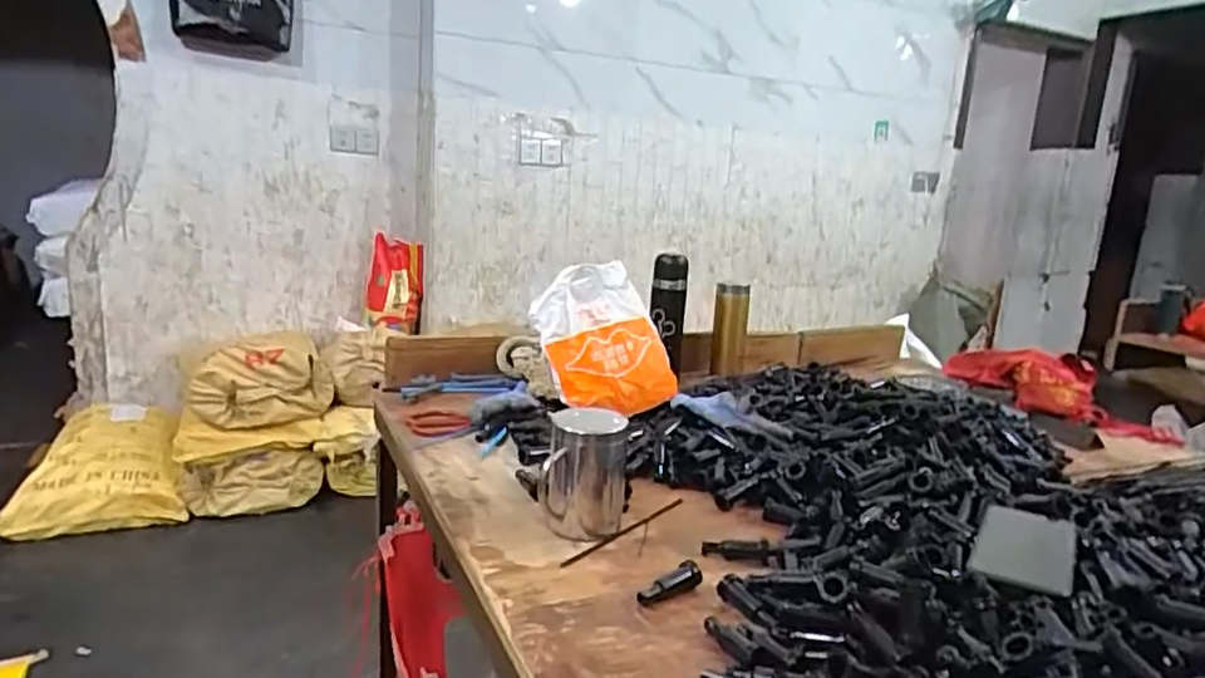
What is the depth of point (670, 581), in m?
0.67
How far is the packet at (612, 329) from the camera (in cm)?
112.6
